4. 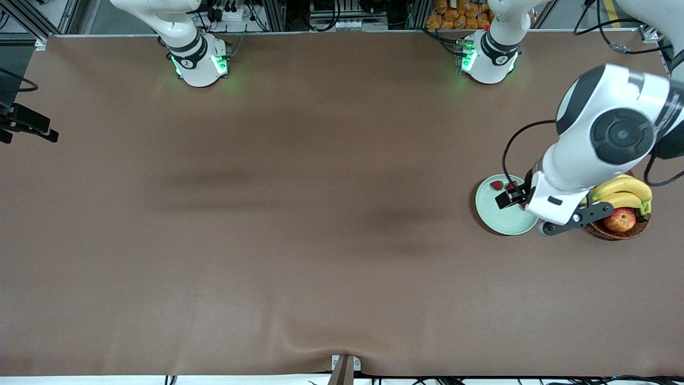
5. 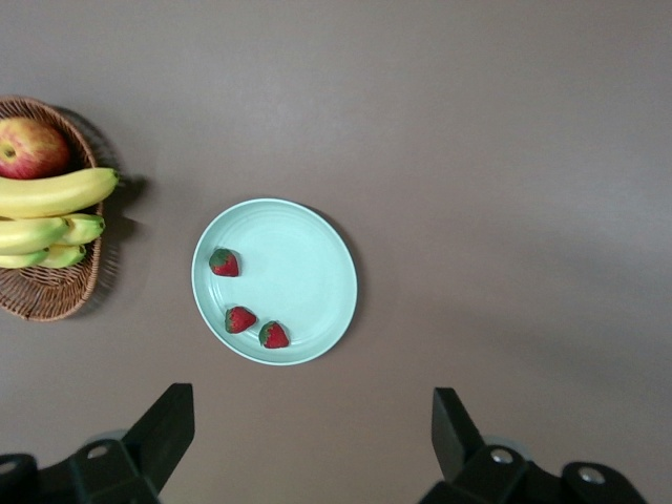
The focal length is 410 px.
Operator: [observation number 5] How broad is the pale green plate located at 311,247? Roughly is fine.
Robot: 0.20 metres
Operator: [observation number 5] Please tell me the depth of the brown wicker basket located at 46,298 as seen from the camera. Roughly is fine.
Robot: 0.54 metres
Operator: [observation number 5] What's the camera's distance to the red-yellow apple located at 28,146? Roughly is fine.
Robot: 0.44 metres
